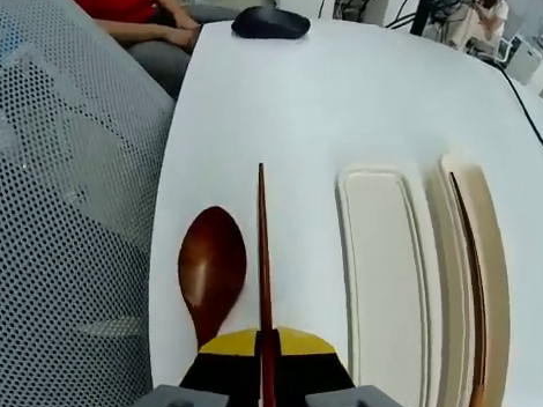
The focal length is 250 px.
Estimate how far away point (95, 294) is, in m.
0.122
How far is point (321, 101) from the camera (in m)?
0.195
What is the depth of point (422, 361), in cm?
11.3
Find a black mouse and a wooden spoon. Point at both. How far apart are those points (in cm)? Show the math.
Black mouse: pixel (258, 22), depth ≈ 23.1 cm
Wooden spoon: pixel (212, 259), depth ≈ 13.2 cm
Gap across the image ≈ 26.8 cm
Depth gap = 23.1 − 13.2 = 9.9 cm
Total distance = √(gap across the image² + depth gap²) = √(26.8² + 9.9²) = 28.6 cm
